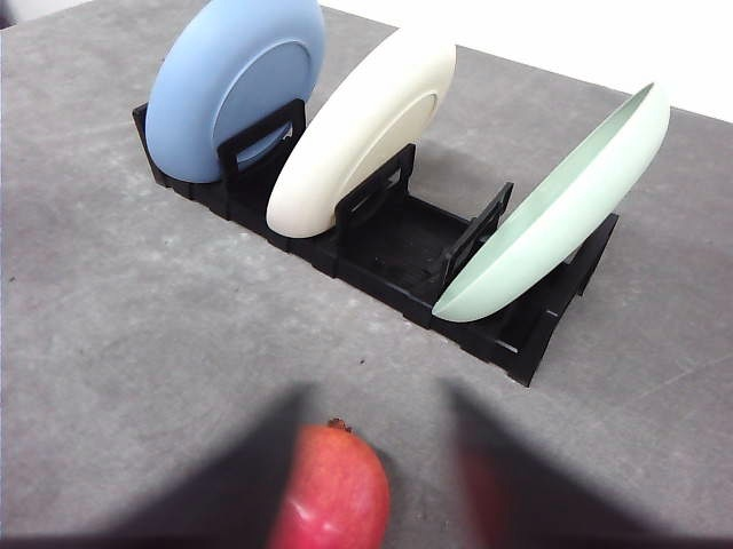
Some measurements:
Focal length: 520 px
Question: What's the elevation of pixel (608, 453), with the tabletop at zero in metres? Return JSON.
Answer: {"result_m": 0.000}

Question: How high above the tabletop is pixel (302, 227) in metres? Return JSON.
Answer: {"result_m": 0.064}

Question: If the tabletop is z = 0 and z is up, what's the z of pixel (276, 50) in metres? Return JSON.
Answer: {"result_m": 0.143}

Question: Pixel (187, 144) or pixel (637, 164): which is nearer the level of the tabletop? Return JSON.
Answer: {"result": "pixel (187, 144)"}

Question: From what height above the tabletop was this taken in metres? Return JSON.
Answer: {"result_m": 0.320}

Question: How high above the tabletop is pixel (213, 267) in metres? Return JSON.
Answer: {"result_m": 0.000}

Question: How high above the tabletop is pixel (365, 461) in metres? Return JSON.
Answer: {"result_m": 0.063}

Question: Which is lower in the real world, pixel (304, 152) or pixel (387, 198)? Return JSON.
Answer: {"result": "pixel (387, 198)"}

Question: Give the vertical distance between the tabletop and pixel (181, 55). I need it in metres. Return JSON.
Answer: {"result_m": 0.160}

